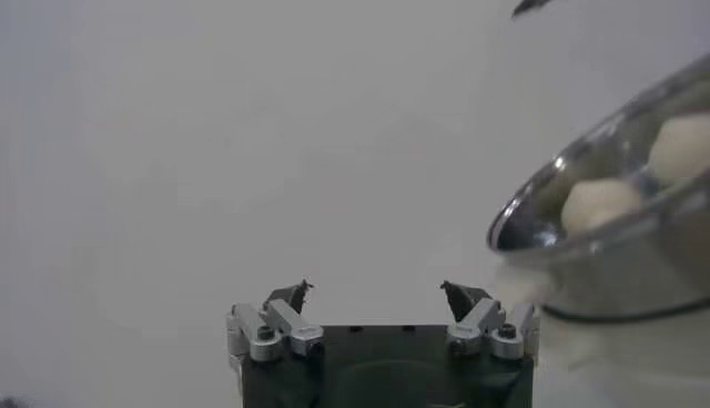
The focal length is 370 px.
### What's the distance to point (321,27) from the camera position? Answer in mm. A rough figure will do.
roughly 645 mm

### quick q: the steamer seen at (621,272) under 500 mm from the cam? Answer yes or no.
yes

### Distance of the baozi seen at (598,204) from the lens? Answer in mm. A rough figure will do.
roughly 366 mm

